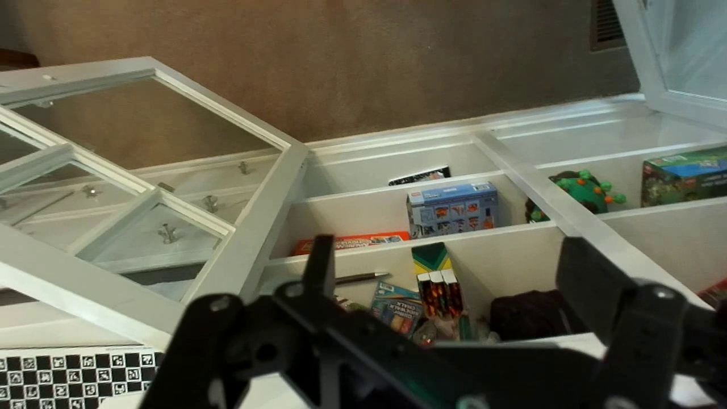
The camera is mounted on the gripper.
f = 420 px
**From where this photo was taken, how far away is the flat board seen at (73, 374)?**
56.8 centimeters

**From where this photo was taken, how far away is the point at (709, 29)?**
101.8 centimeters

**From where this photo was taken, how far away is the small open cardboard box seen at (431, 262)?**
65.3 centimeters

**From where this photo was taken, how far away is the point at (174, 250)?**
66.6 centimeters

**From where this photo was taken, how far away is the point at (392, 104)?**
131.3 centimeters

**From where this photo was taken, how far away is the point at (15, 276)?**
40.2 centimeters

